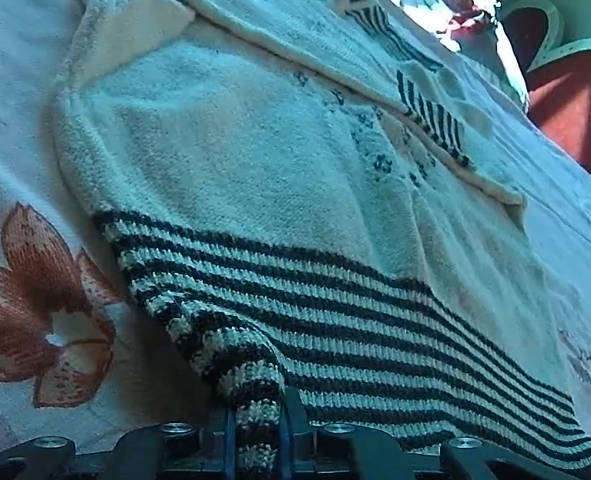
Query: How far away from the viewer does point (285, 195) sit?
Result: about 25.1 cm
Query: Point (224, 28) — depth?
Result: about 31.5 cm
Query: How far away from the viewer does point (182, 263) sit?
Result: about 18.3 cm
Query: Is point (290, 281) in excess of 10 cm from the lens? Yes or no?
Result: yes
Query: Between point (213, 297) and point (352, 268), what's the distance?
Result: about 8.5 cm
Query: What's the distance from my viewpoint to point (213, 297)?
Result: about 18.2 cm
